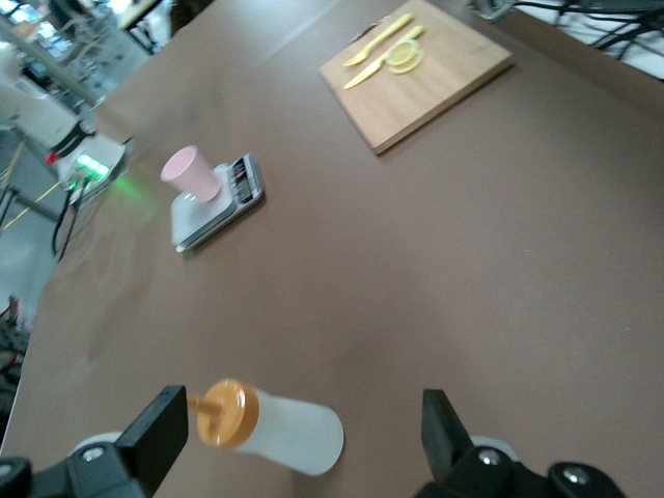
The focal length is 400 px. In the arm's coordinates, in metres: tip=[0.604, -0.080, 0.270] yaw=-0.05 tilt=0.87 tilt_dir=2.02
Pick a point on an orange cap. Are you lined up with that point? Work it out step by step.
Orange cap: at (229, 430)
Spot straight below the gripper: (472, 468)
Error right in the picture: about -0.147 m
Error up in the picture: about 0.022 m
Picture right, in the arm's axes = (cos(yaw), sin(yaw)) = (cos(-0.05), sin(-0.05)) = (0.999, -0.050)
Picture up, in the arm's axes = (-sin(yaw), cos(yaw)) = (0.050, 0.999)
Move = error right * picture right + error up * picture up = -0.147 * (0.999, -0.050) + 0.022 * (0.050, 0.999) = (-0.146, 0.029) m
Goal = tip + move = (0.604, -0.080) + (-0.146, 0.029) = (0.458, -0.051) m
Length of the move = sqrt((-0.146)^2 + 0.029^2) = 0.149 m
Lined up (within 0.02 m)? 0.149 >= 0.02, so no
